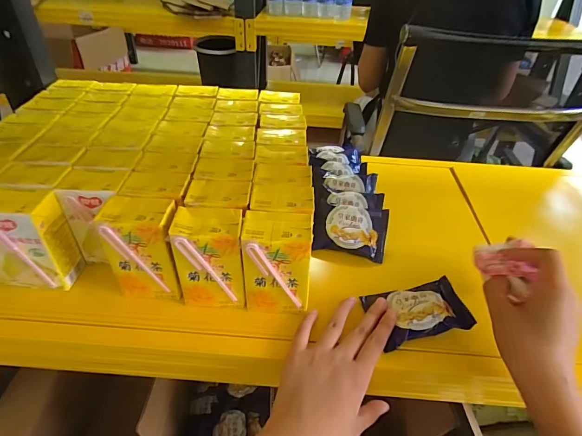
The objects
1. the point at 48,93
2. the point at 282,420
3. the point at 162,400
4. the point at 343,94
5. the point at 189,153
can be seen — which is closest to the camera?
the point at 282,420

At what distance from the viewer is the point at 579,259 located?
68.1cm

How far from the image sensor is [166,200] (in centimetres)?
35.3

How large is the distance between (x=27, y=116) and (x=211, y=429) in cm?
53.1

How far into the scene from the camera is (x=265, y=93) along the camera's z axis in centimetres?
57.3

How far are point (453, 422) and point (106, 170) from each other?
506mm

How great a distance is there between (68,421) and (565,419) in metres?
0.64

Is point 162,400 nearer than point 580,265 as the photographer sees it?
Yes

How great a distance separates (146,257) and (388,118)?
612 millimetres

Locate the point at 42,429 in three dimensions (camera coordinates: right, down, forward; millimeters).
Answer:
(-342, 292, 494)

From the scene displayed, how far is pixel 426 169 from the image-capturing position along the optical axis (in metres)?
0.61

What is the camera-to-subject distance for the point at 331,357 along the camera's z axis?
320 millimetres

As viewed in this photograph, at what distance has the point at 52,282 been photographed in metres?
0.38

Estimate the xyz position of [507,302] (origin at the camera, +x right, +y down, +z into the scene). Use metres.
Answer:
(0.189, 0.074, 0.313)

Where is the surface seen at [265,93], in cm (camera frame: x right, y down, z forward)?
(-4.0, -19.9, 57.3)

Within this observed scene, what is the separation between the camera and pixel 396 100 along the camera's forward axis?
747 mm

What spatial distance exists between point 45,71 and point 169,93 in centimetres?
19.2

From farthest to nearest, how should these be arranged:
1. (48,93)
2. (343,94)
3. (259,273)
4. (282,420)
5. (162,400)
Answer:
1. (343,94)
2. (48,93)
3. (162,400)
4. (259,273)
5. (282,420)

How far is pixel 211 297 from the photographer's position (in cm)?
37.0

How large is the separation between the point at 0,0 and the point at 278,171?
504mm

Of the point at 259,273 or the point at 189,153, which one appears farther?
the point at 189,153

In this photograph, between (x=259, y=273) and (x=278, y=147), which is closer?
(x=259, y=273)

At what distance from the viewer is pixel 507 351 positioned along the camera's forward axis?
300mm
